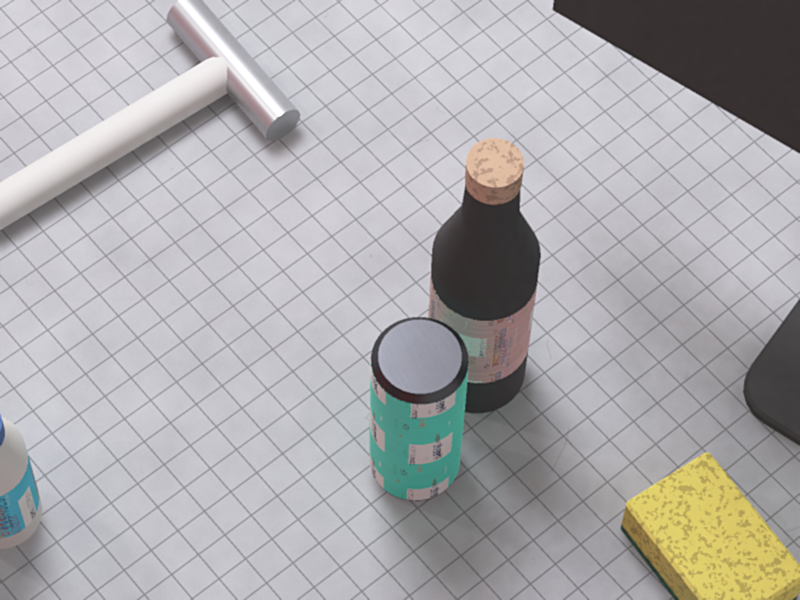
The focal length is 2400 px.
Operator: Report the point-to-point distance between the bottle @ (x=488, y=275) and the can @ (x=417, y=407). Use metres.
Robot: 0.08 m
Operator: What depth does the camera see the bottle @ (x=488, y=275) at, in metres?
Robot: 1.29 m
Operator: How much is the distance from the surface at (x=36, y=515) to the surface at (x=235, y=29), in metres?
Robot: 0.36 m
Operator: Guess how far the surface at (x=675, y=590) is from the lens. Use metres.
Robot: 1.36 m
Operator: The surface at (x=36, y=515) is how far from the camera, in metres?
Robot: 1.37 m
Operator: For my depth test, please say which of the surface at (x=235, y=29) and the can @ (x=417, y=407) is the farther object.
Robot: the surface at (x=235, y=29)
Operator: Between the surface at (x=675, y=590) and the surface at (x=697, y=40), what's the distance, in metres?
Robot: 0.31 m
